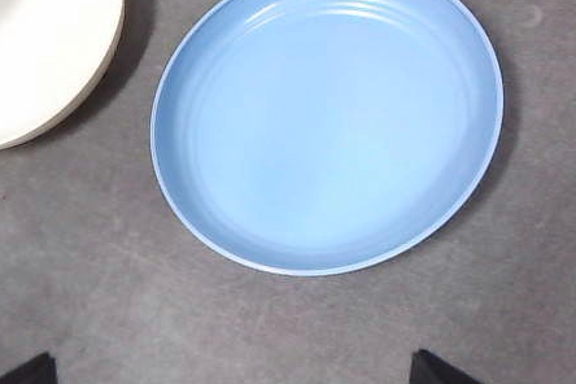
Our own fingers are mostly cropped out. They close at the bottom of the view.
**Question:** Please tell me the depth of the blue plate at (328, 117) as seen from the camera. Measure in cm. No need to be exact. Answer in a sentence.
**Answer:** The photo places the blue plate at (328, 117) at a depth of 36 cm.

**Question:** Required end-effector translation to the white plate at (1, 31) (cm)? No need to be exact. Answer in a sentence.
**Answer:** My fingers reach the white plate at (1, 31) once I move 18 cm to the left, 5 cm up and 37 cm forward.

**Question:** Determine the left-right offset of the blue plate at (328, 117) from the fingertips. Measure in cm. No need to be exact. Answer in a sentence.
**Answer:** The TCP must translate sideways to align with the blue plate at (328, 117), by 6 cm to the right.

